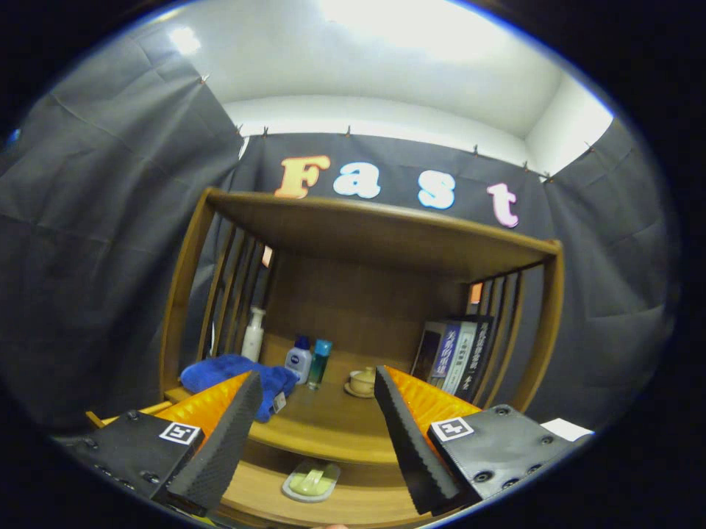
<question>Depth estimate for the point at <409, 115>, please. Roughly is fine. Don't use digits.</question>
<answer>one thousand three hundred eleven millimetres</answer>
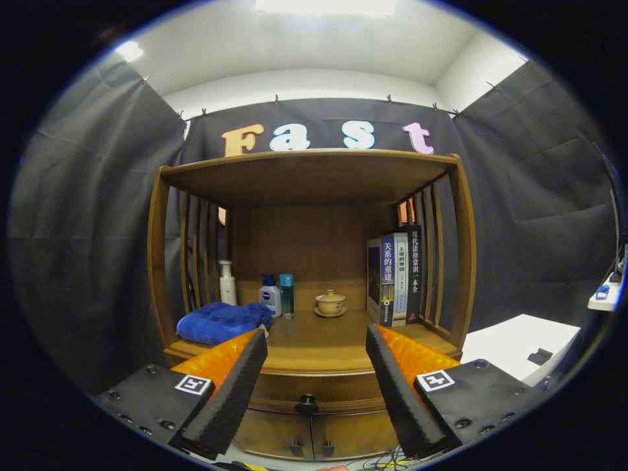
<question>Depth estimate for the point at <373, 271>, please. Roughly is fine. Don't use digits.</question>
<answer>five hundred thirty-eight millimetres</answer>
